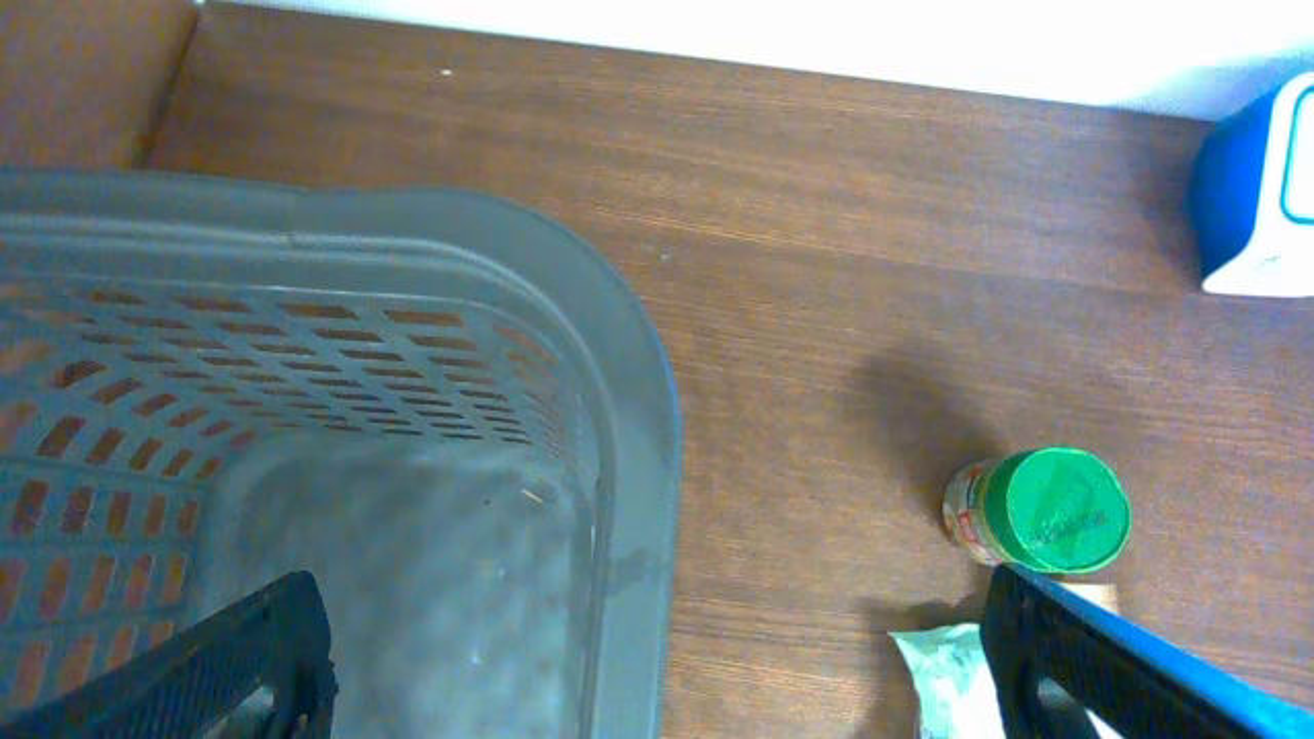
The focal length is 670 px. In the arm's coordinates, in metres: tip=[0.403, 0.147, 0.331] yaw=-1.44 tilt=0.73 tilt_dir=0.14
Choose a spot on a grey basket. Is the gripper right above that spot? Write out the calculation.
Grey basket: pixel (339, 386)
Spot straight below the gripper: (656, 586)
Error right in the picture: about -0.154 m
Error up in the picture: about 0.083 m
Picture right, in the arm's axes = (cos(yaw), sin(yaw)) = (cos(-1.44), sin(-1.44)) = (0.130, -0.991)
Picture up, in the arm's axes = (-sin(yaw), cos(yaw)) = (0.991, 0.130)
Move = error right * picture right + error up * picture up = -0.154 * (0.130, -0.991) + 0.083 * (0.991, 0.130) = (0.062, 0.163) m
New position = tip + move = (0.403, 0.147) + (0.062, 0.163) = (0.465, 0.310) m
Distance to move = sqrt(0.062^2 + 0.163^2) = 0.174 m
Lined up (within 0.02 m)? 0.174 >= 0.02, so no
